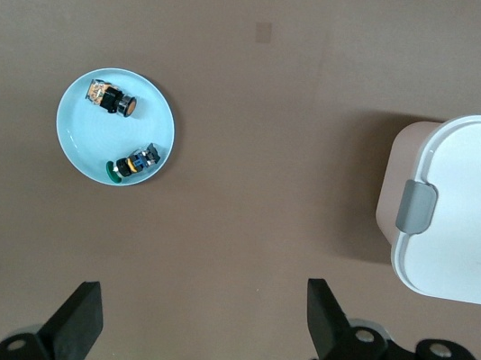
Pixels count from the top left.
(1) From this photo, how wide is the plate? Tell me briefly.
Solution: The plate is roughly 0.186 m across.
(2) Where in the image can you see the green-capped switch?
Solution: (133, 165)
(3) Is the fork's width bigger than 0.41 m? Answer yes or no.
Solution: The camera can't see the fork from here.
